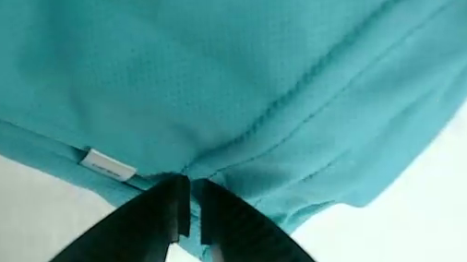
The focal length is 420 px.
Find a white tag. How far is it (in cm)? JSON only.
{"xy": [96, 160], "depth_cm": 13.1}
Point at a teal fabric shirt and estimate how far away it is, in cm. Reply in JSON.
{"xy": [281, 56], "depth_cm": 11.9}
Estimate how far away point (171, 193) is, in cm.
12.4
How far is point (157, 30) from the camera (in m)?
0.118
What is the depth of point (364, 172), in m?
0.130
